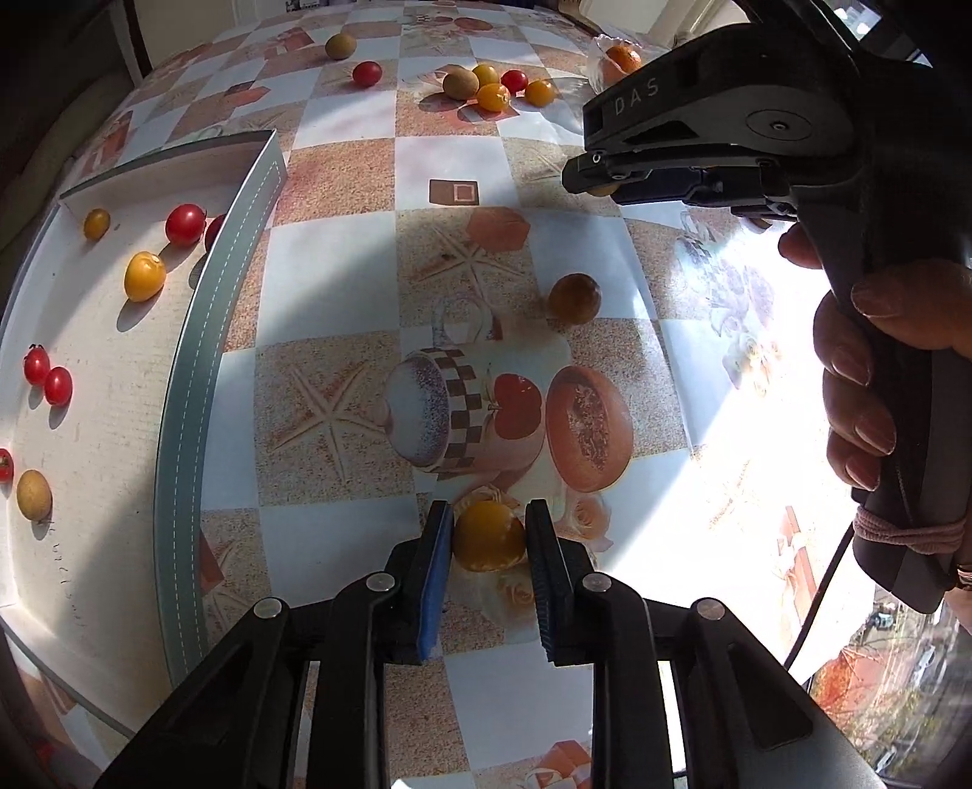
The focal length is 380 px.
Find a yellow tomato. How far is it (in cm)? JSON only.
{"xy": [489, 538], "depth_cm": 11.1}
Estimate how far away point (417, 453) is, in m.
0.14
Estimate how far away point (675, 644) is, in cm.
6.1
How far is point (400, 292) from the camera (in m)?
0.15
